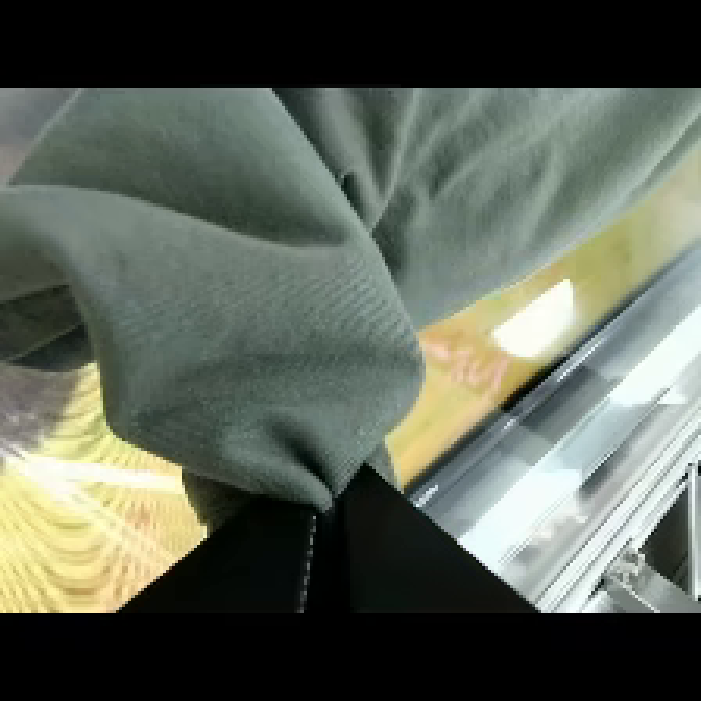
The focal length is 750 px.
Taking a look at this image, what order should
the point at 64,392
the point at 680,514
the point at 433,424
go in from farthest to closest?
the point at 680,514 > the point at 433,424 > the point at 64,392

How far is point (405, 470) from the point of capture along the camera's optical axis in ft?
1.199

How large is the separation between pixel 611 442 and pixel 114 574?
1.072 ft

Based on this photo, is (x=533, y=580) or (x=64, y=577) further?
(x=533, y=580)

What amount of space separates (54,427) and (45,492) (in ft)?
0.071

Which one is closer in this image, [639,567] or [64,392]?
[64,392]

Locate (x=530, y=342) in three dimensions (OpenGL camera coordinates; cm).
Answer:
(11.2, 1.1, -41.5)

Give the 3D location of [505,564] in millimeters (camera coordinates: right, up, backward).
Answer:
(97, -110, -409)

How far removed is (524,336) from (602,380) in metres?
0.083

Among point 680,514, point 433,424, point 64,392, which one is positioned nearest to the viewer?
point 64,392

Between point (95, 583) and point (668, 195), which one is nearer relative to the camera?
point (95, 583)

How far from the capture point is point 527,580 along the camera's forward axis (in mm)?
430

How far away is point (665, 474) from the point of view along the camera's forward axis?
517mm

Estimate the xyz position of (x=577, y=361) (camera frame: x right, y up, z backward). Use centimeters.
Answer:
(15.1, 0.1, -45.4)

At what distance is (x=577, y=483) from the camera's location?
0.448 m

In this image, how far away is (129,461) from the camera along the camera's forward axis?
25.4 centimetres

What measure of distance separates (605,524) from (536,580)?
0.076 m

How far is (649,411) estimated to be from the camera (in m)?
0.497

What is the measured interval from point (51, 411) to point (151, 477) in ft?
0.147

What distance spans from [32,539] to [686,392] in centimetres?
46.0

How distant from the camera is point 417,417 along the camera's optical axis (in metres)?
0.362

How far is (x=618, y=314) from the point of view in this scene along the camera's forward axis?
1.594 feet

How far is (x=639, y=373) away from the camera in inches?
18.85
